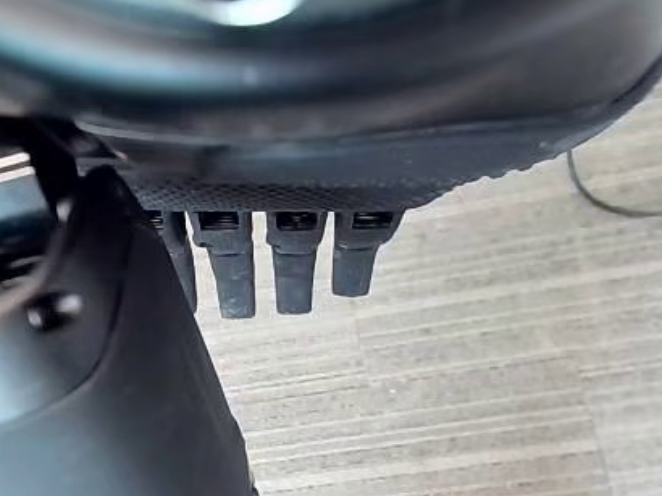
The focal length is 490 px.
**Looking at this photo, what's the depth of point x=654, y=420 in cm? Round it. Digits only.**
62

**Compute the depth of point x=57, y=104 in camera coordinates. (in cm) Round it. Digits only.**
5

**Point x=309, y=374: how much farther than point x=176, y=100 in cm? Round it. Digits only.**
59

